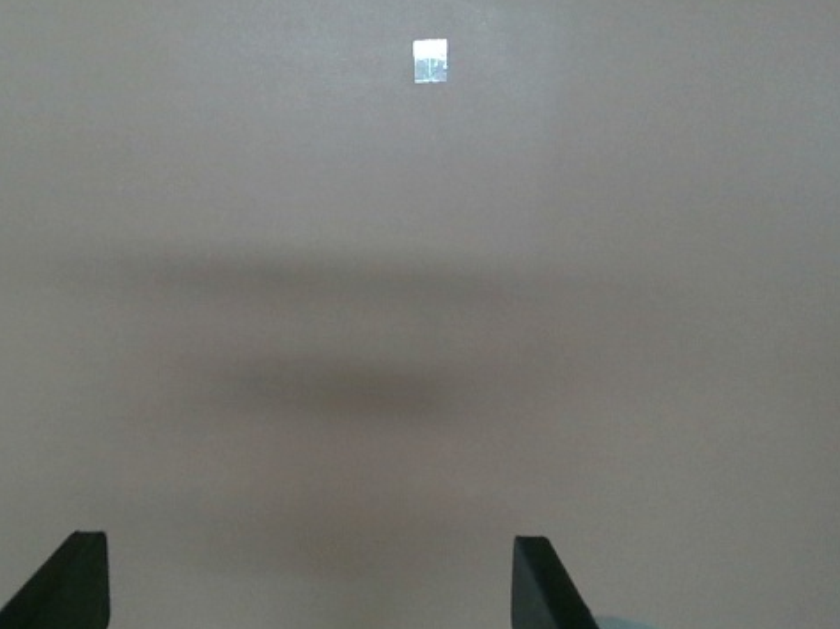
Prompt: find the forward offset of the small white square at (431, 52) from the fingertips along the gripper's pointing direction
(in cm)
Response: Approximately 36.0 cm

Prompt: Where do I need to move, side to side and up and down, to be pointing at the small white square at (431, 52) in cm?
Response: Right 6.5 cm; up 20.6 cm

